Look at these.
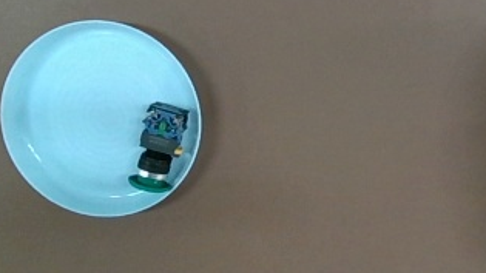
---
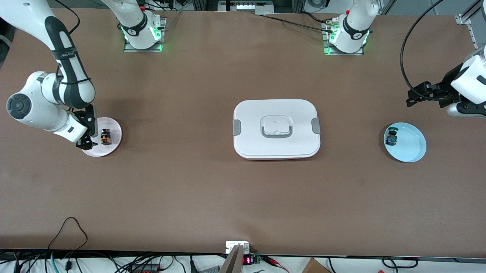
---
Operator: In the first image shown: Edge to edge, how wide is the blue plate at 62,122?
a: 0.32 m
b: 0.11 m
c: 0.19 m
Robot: c
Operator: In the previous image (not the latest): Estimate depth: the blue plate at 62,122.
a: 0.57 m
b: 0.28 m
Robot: a
